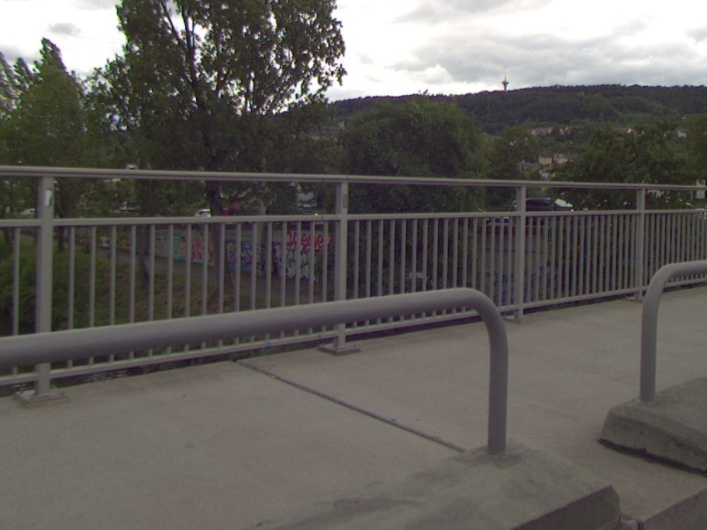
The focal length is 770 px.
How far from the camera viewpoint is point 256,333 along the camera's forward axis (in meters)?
39.2

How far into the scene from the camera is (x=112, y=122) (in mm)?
59351

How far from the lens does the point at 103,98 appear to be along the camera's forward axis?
2167 inches

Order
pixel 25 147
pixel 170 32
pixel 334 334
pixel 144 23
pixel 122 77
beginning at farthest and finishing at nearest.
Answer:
pixel 25 147
pixel 170 32
pixel 122 77
pixel 144 23
pixel 334 334

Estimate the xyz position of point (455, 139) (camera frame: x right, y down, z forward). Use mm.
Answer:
(4826, -5752, 36123)

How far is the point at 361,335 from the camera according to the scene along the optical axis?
35157 mm

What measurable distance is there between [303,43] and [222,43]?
5678 mm

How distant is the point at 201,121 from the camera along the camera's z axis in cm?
4673

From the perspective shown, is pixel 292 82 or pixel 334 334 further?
pixel 292 82

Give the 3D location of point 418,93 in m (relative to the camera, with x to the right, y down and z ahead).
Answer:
(3.17, -8.12, 37.26)

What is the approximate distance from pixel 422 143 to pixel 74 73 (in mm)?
38852

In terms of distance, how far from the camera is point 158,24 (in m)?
44.7

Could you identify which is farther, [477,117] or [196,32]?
[196,32]

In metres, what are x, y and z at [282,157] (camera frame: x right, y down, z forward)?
(-4.49, -6.53, 48.17)

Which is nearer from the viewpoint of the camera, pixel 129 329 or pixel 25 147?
pixel 129 329

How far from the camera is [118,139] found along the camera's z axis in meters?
56.1

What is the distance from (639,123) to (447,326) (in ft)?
48.1

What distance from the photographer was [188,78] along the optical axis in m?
44.1

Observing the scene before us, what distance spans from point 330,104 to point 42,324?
983 inches

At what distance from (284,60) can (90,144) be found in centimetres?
2445

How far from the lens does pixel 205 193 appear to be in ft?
155

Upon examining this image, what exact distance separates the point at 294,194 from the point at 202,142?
28.0ft

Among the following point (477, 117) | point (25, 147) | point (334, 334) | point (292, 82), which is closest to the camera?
point (334, 334)
